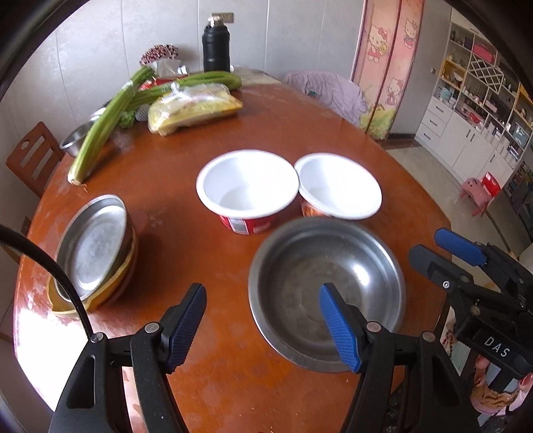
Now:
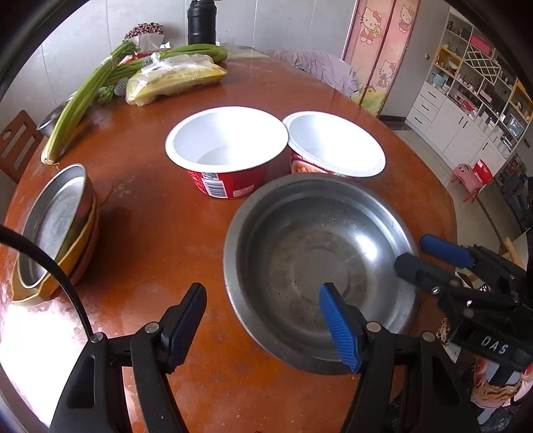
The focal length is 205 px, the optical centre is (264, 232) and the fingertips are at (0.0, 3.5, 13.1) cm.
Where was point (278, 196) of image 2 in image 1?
[290, 234]
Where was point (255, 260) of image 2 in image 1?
[271, 285]
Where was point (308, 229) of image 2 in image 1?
[314, 261]
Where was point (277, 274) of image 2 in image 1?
[287, 296]
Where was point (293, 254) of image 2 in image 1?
[301, 281]
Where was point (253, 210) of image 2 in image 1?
[271, 249]
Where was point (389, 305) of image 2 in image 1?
[380, 319]
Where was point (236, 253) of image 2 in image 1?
[258, 282]
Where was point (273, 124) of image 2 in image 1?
[286, 171]
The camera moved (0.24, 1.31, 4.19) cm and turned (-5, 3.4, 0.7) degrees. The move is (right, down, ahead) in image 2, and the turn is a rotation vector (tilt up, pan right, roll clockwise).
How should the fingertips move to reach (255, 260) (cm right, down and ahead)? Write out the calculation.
Match in image 1: (271, 285)
Lens distortion: small
With the camera's turn undone = (271, 285) rotated by (5, -3.4, -0.7) degrees = (259, 266)
Parallax in y = 266 - 260 = 6 px, too small to triangulate
Depth by eye ≈ 14.0 cm
Right of the camera = (x - centre x) * depth / focal length = (255 - 264) * 14.0 / 205 = -0.6 cm
Down from the camera = (y - centre y) * depth / focal length = (260 - 232) * 14.0 / 205 = 1.9 cm
From the fingertips = (right, down, depth) - fingertips = (-0.6, 1.9, 14.0) - (0.0, 3.5, 13.1) = (-0.6, -1.6, 0.9) cm
Between the fingers? maybe
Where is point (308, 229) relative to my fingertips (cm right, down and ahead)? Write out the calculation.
Match in image 1: (314, 261)
Lens distortion: small
With the camera's turn undone = (314, 261) rotated by (5, -3.4, -0.7) degrees = (301, 242)
Parallax in y = 242 - 229 = 13 px
Pixels from centre = 242 - 232 = 10 px
Depth = (focal length * move down - pixels from centre * move ahead) / parallax = (205 * 1.31 - 10 * 4.19) / 13 = (268.55 - 41.9) / 13 = 226.65 / 13 = 17.4 cm
Right of the camera = (x - centre x) * depth / focal length = (308 - 264) * 17.4 / 205 = 3.7 cm
Down from the camera = (y - centre y) * depth / focal length = (229 - 232) * 17.4 / 205 = -0.3 cm
From the fingertips = (right, down, depth) - fingertips = (3.7, -0.3, 17.4) - (0.0, 3.5, 13.1) = (3.7, -3.8, 4.3) cm
Between the fingers? no
